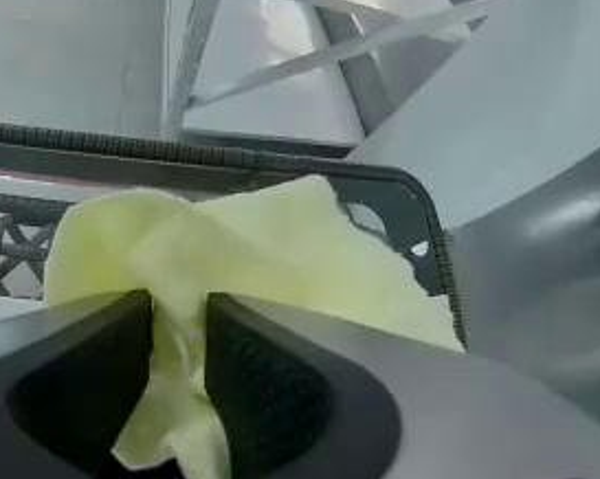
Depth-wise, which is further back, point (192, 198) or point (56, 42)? Point (56, 42).
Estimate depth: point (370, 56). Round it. 96 cm.
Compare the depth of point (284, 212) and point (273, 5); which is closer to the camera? Point (284, 212).
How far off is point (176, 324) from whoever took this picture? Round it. 12 cm.
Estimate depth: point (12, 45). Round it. 70 cm.
